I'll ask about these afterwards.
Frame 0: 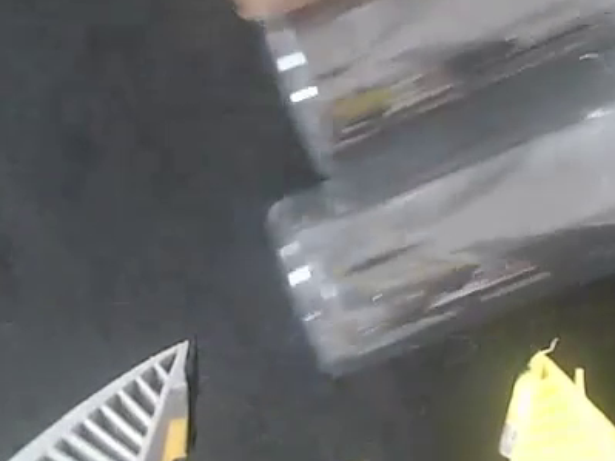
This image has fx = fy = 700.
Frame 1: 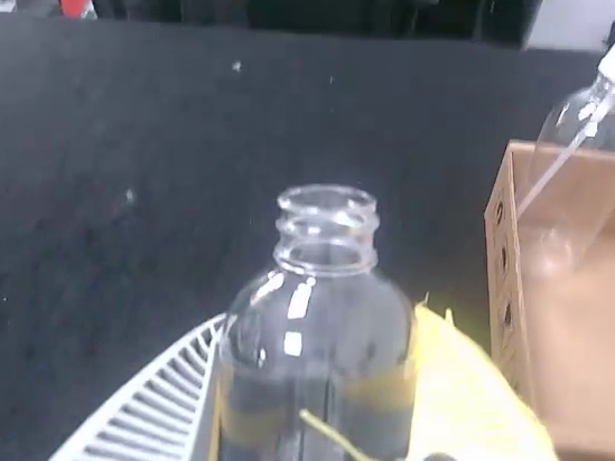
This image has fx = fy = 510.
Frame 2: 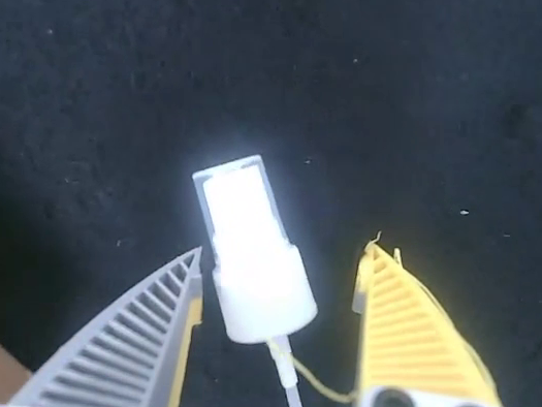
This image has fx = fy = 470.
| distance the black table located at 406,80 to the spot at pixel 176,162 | 72 mm |
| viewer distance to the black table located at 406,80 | 141 mm |
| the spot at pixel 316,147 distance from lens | 139 mm |
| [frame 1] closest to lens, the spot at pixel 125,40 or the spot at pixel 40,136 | the spot at pixel 40,136 |
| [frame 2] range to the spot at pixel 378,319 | 104 mm |
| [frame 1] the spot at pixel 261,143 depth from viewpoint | 348 mm |
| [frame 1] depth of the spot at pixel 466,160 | 332 mm |
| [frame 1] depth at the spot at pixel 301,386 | 97 mm |
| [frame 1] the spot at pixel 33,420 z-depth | 225 mm |
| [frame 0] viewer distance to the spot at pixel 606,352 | 180 mm |
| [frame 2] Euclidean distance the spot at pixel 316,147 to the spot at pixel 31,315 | 97 mm |
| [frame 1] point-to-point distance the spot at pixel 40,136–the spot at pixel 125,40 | 135 mm |
